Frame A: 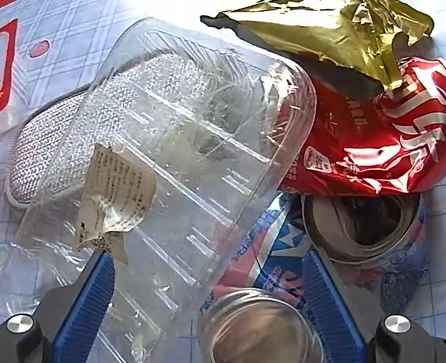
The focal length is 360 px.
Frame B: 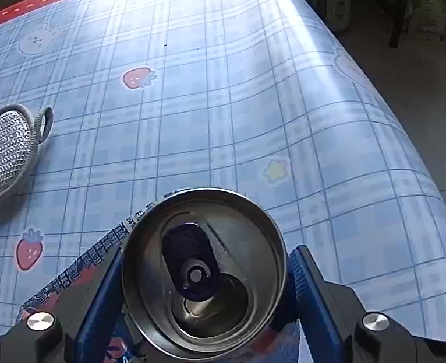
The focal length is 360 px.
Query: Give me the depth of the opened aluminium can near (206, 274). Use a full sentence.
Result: From the viewpoint of this photo, the opened aluminium can near (206, 274) is 10.3 cm away.
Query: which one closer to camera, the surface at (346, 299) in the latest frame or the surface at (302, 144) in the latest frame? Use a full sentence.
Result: The surface at (346, 299) in the latest frame and the surface at (302, 144) in the latest frame differ in depth, and the closer of them is the surface at (346, 299) in the latest frame.
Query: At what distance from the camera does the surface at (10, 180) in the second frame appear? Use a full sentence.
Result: The z-distance from the camera to the surface at (10, 180) in the second frame is 23.8 cm.
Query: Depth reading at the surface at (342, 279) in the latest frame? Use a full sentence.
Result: In camera coordinates, the surface at (342, 279) in the latest frame has a depth of 16.0 cm.
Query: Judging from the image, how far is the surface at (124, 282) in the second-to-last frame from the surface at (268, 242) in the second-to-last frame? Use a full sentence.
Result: The distance from the surface at (124, 282) in the second-to-last frame to the surface at (268, 242) in the second-to-last frame is 7.2 cm.
